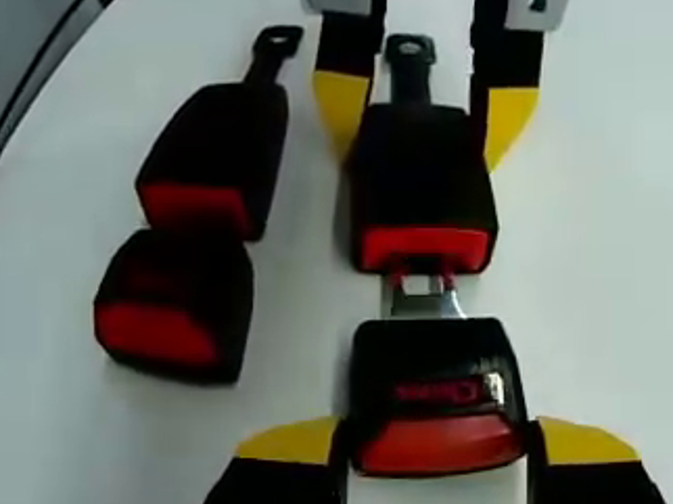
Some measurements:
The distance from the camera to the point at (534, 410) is 13.5 cm.
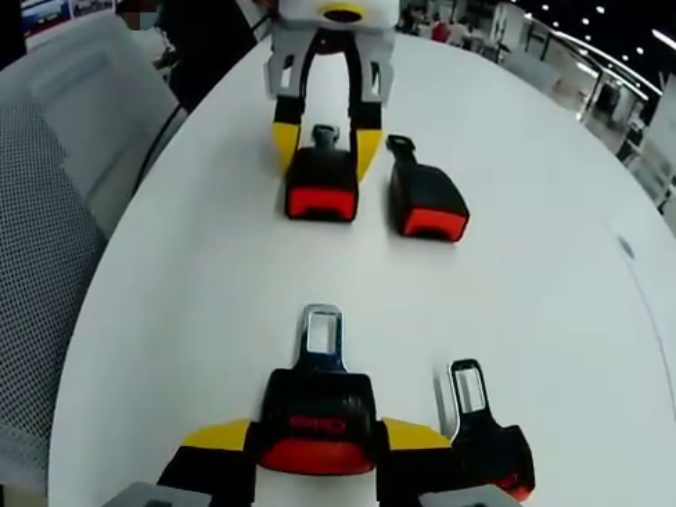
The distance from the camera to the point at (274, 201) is 22.6 cm.
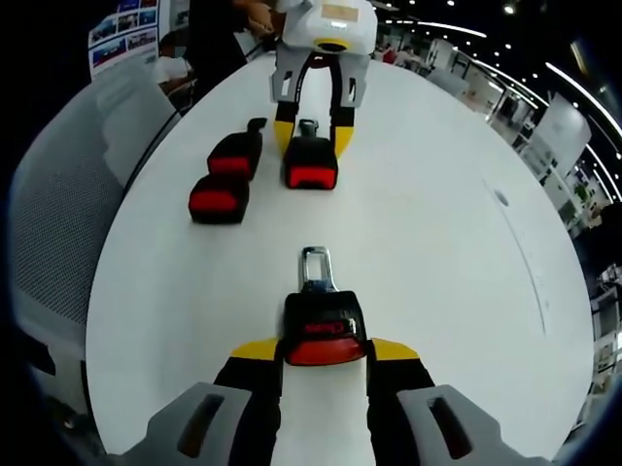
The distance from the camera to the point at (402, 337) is 13.9 cm.
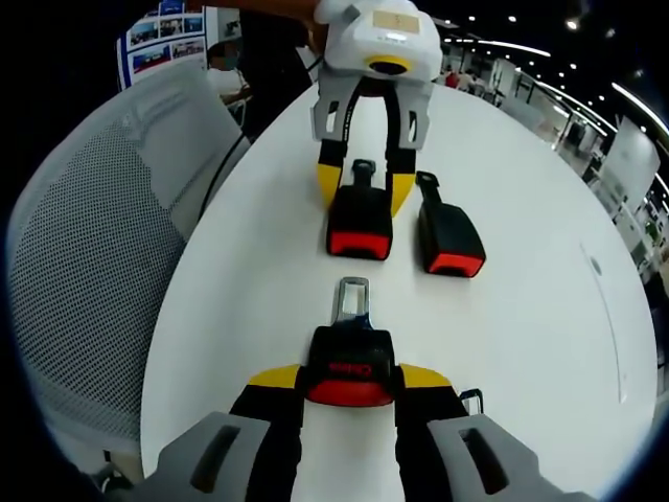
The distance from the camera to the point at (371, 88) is 15.8 cm.
